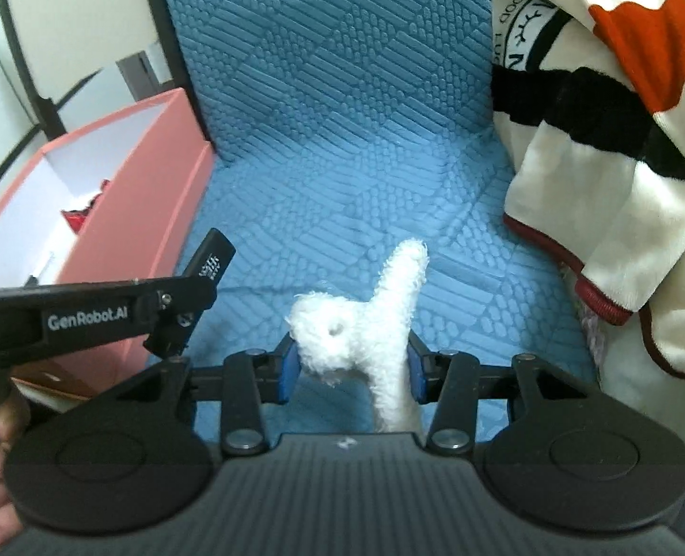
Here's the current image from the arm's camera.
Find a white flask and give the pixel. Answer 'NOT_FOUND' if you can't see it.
NOT_FOUND

Point (494, 135) and point (408, 193): distance (cm)? Number only.
14.6

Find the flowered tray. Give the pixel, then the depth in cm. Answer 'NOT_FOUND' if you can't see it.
NOT_FOUND

Has the blue quilted seat at (342, 187) got more than 20 cm of space between it and the camera? Answer yes or no. Answer 'NOT_FOUND' if you can't see it.
yes

Locate a white fluffy plush toy with one point. Answer 'NOT_FOUND' if you can't see it.
(370, 319)

How far off is point (61, 371) from whoever took this picture (cm)? Number only.
18.6

